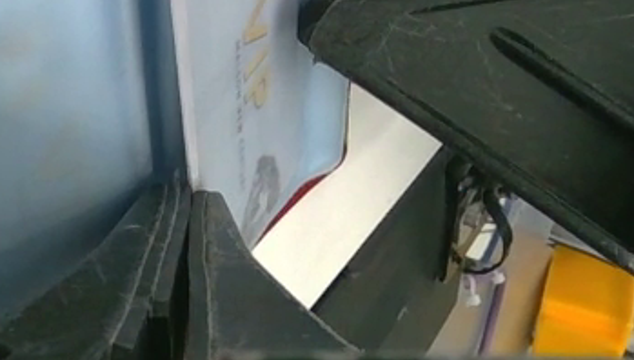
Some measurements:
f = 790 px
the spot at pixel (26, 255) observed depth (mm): 117
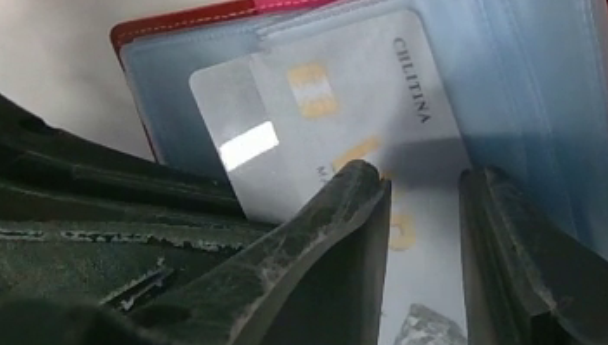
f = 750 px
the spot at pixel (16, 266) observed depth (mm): 172
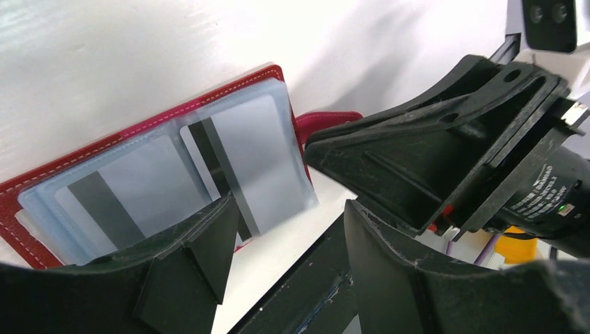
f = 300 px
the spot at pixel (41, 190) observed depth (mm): 124
